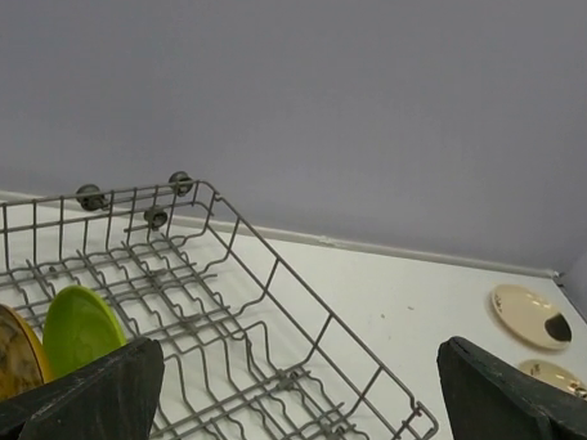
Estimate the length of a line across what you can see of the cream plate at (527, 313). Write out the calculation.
Real span ~ 14.8 cm
Opposite edges: (492, 293), (569, 340)
Apparent span = sqrt((569 - 492)**2 + (340 - 293)**2) = 90 px
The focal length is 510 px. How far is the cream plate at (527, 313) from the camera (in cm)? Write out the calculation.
Distance from the camera = focal length * real span / apparent span = 510 * 14.8 / 90 = 83.9 cm
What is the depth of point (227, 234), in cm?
75.4
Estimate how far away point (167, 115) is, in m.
0.648
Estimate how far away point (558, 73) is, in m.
0.721
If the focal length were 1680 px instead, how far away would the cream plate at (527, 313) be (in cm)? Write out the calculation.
Distance from the camera = focal length * real span / apparent span = 1680 * 14.8 / 90 = 276.3 cm
